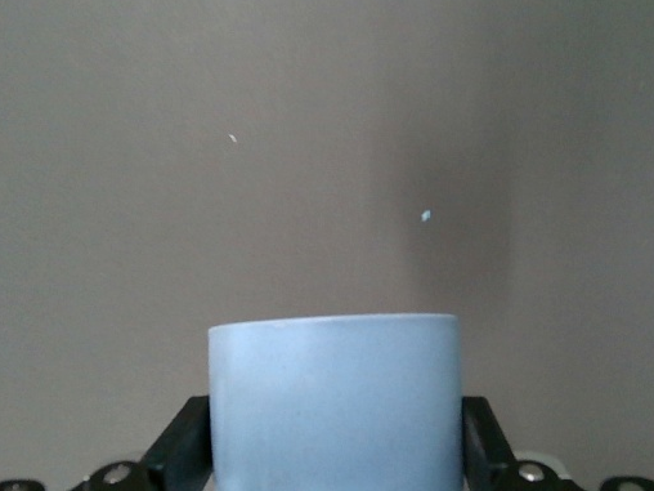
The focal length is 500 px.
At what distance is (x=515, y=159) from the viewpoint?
0.36 metres

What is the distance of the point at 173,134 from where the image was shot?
14.59 inches

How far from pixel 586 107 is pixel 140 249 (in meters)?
0.34

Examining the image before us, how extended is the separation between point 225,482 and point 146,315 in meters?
0.26

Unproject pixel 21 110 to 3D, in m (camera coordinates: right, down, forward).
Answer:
(-0.223, -0.099, 0.377)

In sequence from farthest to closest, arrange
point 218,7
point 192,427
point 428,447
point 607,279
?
point 218,7 → point 607,279 → point 192,427 → point 428,447

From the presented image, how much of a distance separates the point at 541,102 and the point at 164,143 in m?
0.28

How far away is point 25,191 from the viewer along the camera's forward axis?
0.38 m

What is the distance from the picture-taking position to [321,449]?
11.3 centimetres

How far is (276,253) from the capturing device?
364 millimetres

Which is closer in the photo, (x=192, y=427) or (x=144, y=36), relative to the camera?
(x=192, y=427)

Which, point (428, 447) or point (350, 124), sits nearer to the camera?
point (428, 447)

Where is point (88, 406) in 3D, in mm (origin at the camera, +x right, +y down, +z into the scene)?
(-171, 115, 367)

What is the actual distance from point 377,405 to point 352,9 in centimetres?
33.0

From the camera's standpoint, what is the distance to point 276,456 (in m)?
0.12

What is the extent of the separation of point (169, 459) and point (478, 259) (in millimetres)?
279

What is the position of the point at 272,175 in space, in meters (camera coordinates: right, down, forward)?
(-0.039, -0.050, 0.366)

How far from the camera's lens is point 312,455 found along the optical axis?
0.11 meters

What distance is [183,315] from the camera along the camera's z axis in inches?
14.40

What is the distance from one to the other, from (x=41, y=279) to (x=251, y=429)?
0.31m

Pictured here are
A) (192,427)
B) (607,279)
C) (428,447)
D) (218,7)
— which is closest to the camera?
(428,447)

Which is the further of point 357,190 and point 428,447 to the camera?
point 357,190

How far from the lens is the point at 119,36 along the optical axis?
375 millimetres
